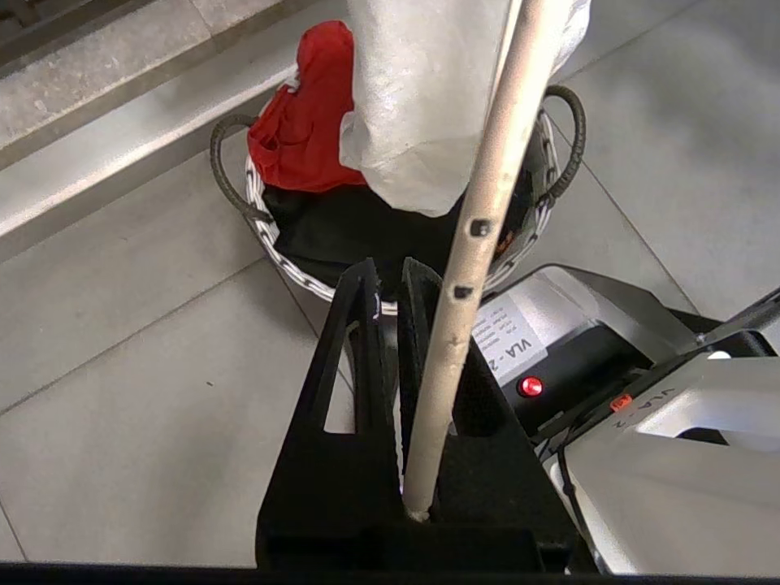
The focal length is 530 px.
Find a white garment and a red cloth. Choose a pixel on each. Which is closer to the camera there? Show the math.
White garment: at (428, 41), depth ~ 35.4 cm
Red cloth: at (295, 132), depth ~ 62.4 cm
Depths: 35.4 < 62.4
Closer: white garment
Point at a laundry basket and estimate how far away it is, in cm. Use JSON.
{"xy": [552, 179], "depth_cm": 61.6}
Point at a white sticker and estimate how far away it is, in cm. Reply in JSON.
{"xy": [512, 346], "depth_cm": 68.3}
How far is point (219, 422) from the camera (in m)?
0.914
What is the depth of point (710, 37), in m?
1.042
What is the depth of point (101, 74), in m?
0.723
